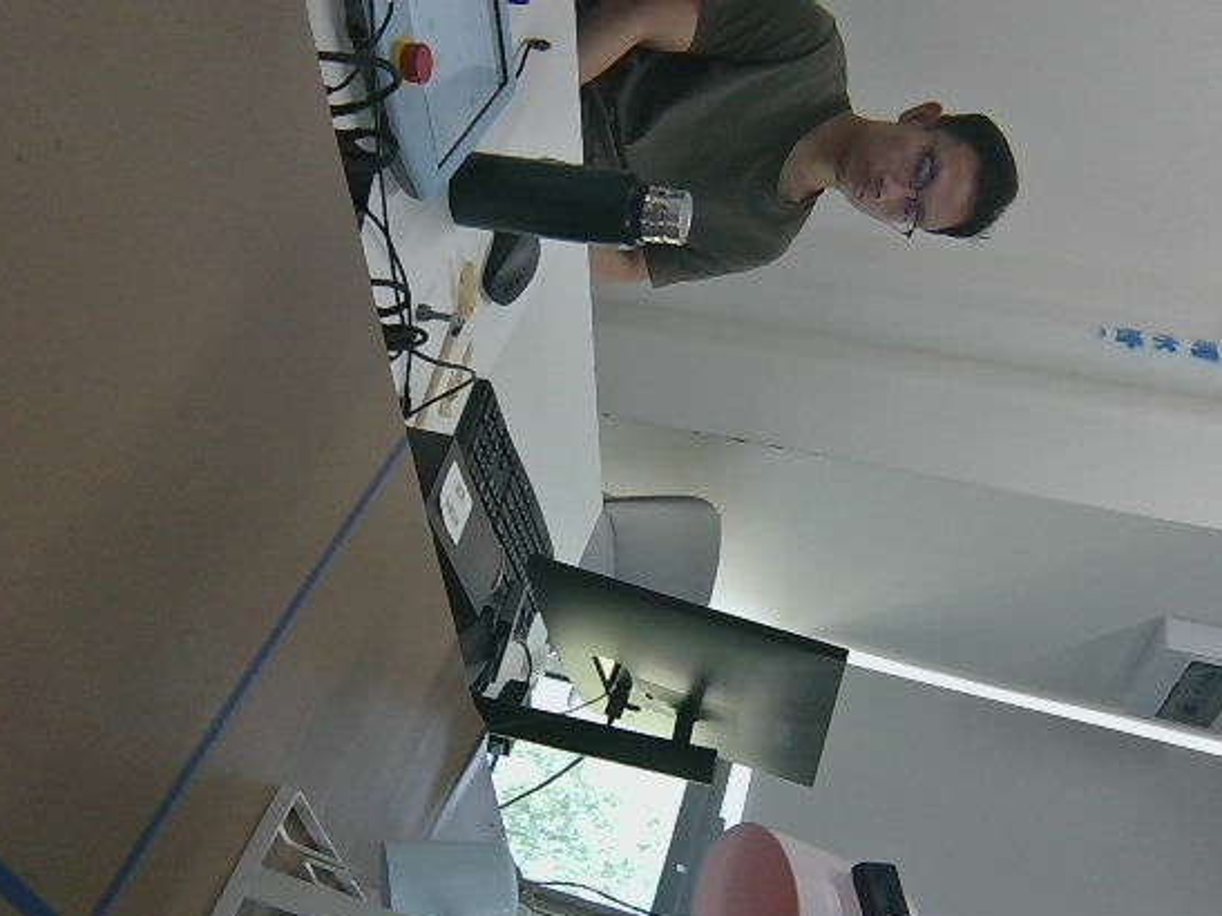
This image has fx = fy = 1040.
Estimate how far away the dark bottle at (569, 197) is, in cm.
93.9
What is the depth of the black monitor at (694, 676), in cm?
111.1
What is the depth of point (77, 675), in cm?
48.9
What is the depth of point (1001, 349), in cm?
239.0
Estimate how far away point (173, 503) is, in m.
0.53
